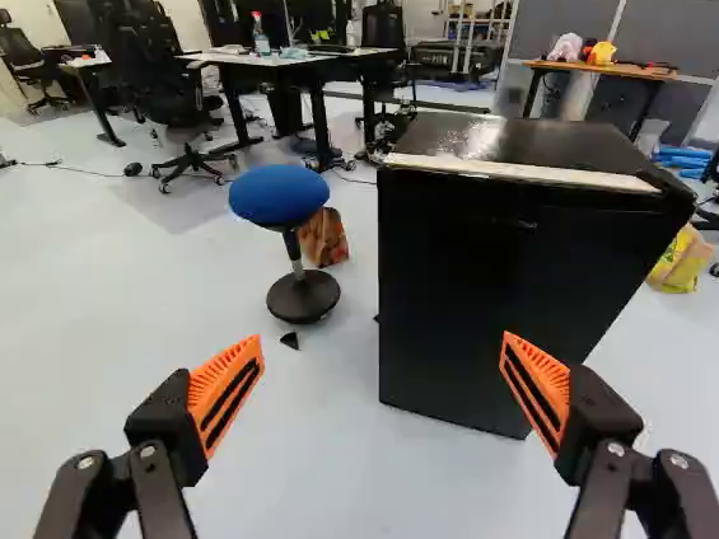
Input: Work out how far the pale-blue floor @ x=328, y=479 is from the camera's viewpoint. [feet] Tell me briefly.
Output: The camera is separated from the pale-blue floor @ x=328, y=479 by 2.8 ft.
Input: Going by depth from the camera, is the boxy black fridge @ x=508, y=289 the nearer one relative to the upright brown bag @ x=328, y=239?
Output: yes
Input: the depth at the spot at x=317, y=178 (feet)? Tell me briefly.
Output: The spot at x=317, y=178 has a depth from the camera of 3.2 ft.
Input: What distance is the spot at x=164, y=416 from the camera at (feet)? Tell me briefly.
Output: The estimated depth of the spot at x=164, y=416 from the camera is 0.4 ft.
